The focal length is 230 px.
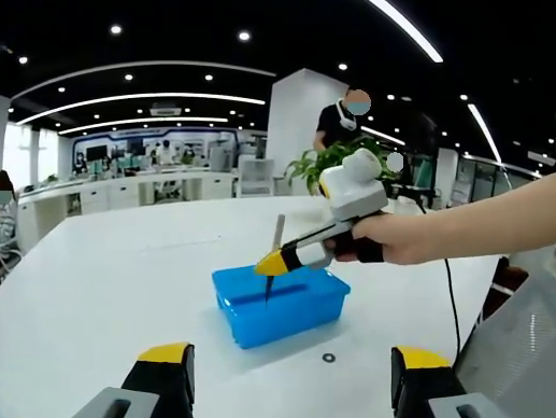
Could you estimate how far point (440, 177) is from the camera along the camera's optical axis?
4.932 meters

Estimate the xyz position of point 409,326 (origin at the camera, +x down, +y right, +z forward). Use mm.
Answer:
(171, 195, 264)

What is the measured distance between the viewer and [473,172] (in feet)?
13.728

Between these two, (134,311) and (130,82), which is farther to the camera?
(130,82)

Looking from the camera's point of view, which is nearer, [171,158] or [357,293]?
[357,293]

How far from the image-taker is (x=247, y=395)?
16.4 centimetres

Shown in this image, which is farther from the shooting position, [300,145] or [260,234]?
[300,145]

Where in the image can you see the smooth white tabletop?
[90, 302]

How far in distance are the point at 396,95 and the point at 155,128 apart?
5134mm

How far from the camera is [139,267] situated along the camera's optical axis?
0.399m

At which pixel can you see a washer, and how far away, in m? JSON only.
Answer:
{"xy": [328, 358], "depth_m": 0.219}

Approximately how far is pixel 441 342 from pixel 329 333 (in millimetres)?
173

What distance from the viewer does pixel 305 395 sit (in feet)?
0.545

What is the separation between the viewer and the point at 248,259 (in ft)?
1.590

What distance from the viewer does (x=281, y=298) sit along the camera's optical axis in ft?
1.107

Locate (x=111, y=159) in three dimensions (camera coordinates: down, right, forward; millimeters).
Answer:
(-1289, -3922, 4212)

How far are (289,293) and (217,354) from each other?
168 millimetres

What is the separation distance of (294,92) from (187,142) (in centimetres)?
288.7

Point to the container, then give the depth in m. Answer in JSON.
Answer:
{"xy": [260, 330], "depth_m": 0.231}

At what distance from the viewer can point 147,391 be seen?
0.050 m
